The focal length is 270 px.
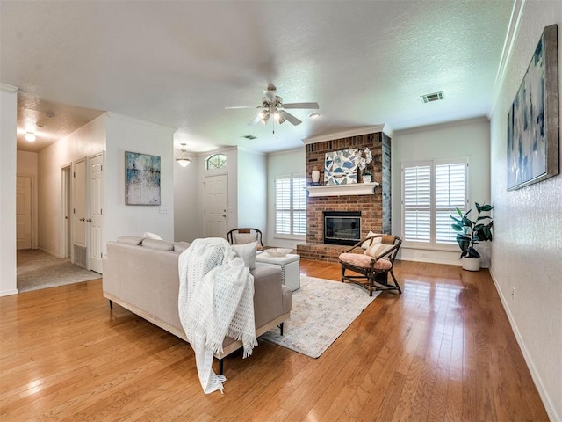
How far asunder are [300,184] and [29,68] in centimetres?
555

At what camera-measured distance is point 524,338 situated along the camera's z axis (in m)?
2.12

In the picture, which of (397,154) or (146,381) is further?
(397,154)

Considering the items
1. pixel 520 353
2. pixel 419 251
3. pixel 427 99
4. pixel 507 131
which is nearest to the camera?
pixel 520 353

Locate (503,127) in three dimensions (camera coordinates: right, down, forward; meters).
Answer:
(2.67, -0.99, 3.23)

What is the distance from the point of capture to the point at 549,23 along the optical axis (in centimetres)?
158

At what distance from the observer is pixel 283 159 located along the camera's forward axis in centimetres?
775

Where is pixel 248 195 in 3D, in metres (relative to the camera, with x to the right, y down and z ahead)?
(-0.90, -0.42, 7.42)

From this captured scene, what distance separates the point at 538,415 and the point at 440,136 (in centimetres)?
503

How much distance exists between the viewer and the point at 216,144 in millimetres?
6953

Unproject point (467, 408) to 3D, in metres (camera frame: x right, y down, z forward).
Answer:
(1.08, 1.14, 1.57)

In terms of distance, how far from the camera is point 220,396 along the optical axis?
1682 mm

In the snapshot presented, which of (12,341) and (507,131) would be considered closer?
(12,341)

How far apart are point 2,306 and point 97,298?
0.98 m

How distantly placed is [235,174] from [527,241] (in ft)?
19.9

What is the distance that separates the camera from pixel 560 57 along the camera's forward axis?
4.52 ft

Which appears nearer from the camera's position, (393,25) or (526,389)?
(526,389)

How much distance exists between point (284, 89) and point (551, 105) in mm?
2895

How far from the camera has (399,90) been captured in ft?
12.5

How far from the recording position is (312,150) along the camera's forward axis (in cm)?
651

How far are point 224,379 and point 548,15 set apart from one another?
3.03m

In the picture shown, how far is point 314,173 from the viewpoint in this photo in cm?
632

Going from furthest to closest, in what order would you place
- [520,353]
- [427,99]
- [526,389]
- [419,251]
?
1. [419,251]
2. [427,99]
3. [520,353]
4. [526,389]
